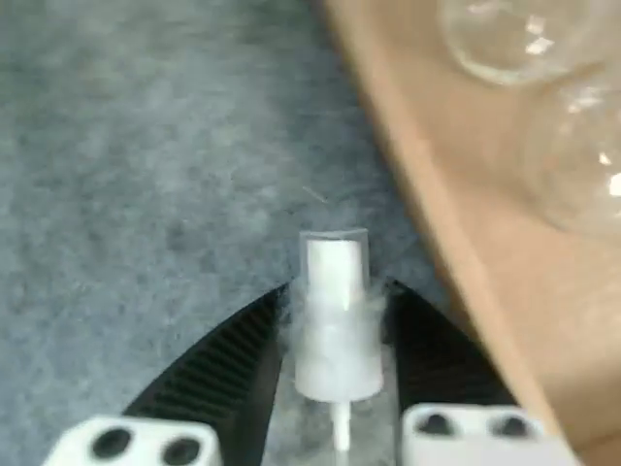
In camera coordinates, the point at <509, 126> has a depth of 4 inches.
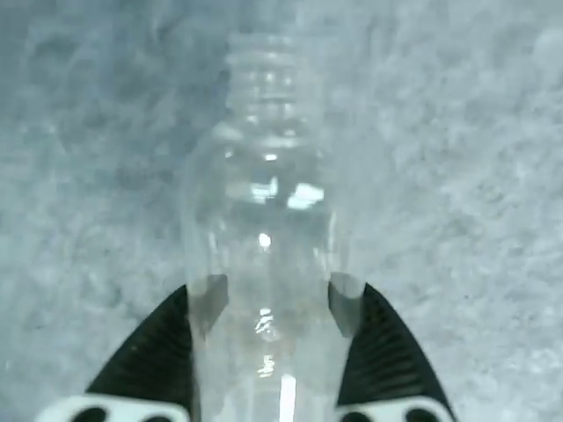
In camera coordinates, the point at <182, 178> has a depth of 5 inches.
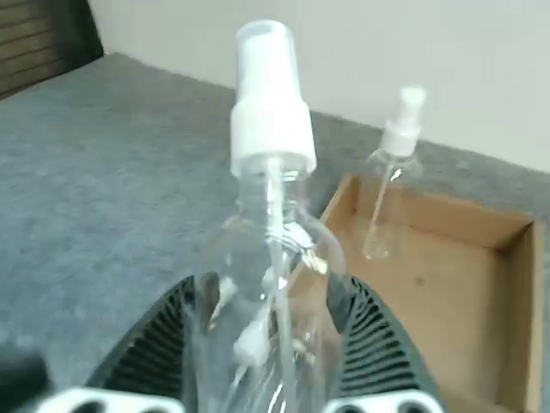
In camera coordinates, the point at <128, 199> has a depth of 16 inches.
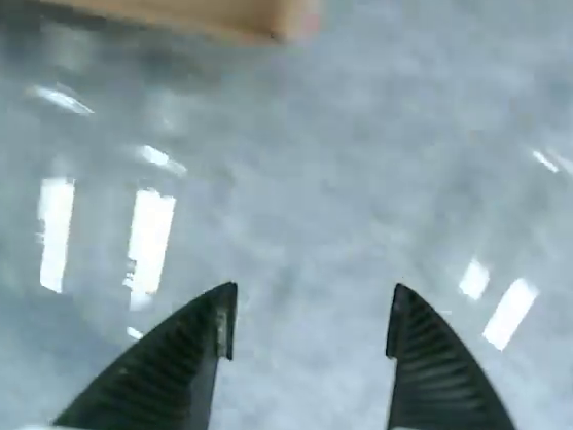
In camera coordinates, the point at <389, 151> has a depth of 8 inches.
